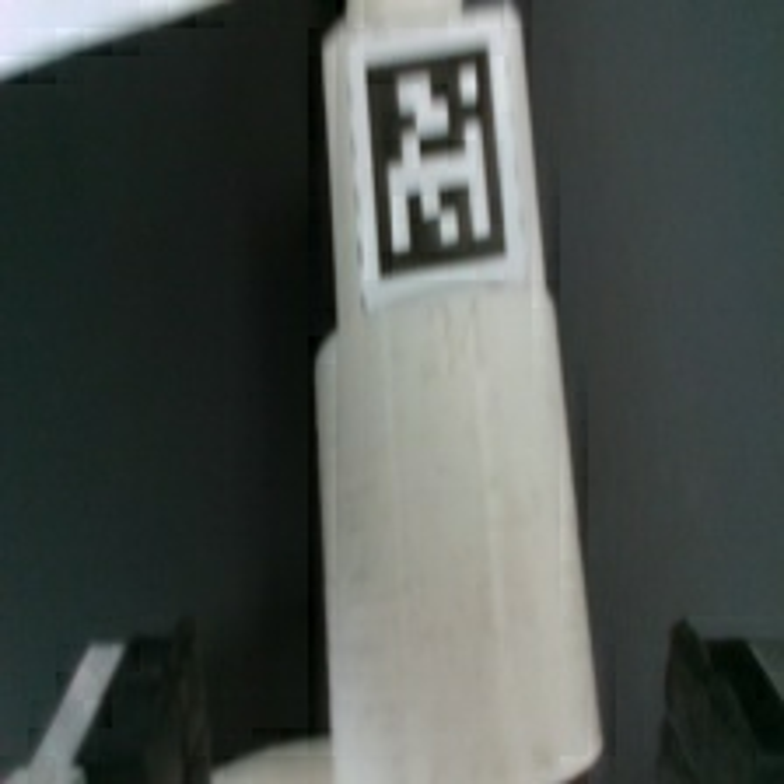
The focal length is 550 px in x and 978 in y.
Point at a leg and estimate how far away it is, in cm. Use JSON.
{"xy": [439, 421], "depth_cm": 7.5}
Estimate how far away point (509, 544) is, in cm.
7.4
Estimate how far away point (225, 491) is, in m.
0.114
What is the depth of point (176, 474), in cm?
11.4
